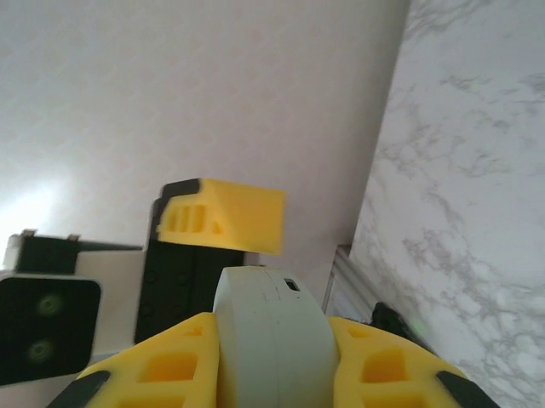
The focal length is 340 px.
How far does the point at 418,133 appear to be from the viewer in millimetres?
554

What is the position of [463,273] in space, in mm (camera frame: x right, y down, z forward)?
(251, 88, 439)

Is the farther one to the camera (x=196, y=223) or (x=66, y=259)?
(x=66, y=259)

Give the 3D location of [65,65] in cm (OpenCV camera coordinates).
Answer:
(-35.0, -23.9, 56.1)

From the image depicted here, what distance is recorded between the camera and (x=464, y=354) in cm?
42.7

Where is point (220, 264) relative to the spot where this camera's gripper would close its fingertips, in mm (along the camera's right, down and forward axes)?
(-27, -5, 80)

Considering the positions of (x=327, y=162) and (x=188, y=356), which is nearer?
(x=188, y=356)

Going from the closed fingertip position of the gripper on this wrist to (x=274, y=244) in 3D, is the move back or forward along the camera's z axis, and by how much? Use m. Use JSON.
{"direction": "forward", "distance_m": 0.029}

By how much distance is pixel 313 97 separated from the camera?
0.68 meters

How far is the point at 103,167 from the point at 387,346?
2.158 feet

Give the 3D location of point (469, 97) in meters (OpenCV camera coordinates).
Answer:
(0.269, -0.150, 0.455)

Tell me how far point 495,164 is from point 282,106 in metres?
0.40

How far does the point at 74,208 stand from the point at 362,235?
57.2cm

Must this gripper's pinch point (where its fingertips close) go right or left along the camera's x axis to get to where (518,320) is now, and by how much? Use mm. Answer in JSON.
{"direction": "right", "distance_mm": 267}

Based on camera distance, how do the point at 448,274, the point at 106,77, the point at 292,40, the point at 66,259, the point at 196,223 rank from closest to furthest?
1. the point at 196,223
2. the point at 66,259
3. the point at 448,274
4. the point at 106,77
5. the point at 292,40

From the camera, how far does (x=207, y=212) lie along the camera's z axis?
0.403 ft

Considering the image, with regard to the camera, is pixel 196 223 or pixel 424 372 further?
pixel 196 223

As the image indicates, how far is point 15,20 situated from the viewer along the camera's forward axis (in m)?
0.53

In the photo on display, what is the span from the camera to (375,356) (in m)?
0.07

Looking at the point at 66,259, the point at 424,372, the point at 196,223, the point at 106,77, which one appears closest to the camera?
the point at 424,372

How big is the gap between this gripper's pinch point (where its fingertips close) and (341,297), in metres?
0.72

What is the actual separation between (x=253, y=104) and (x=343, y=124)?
19.9 cm

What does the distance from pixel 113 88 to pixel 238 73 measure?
0.735 feet

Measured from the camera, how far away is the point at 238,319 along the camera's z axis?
70 millimetres

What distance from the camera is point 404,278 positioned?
1.832 ft

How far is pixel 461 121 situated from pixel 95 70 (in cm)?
59.1

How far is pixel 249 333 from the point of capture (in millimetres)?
68
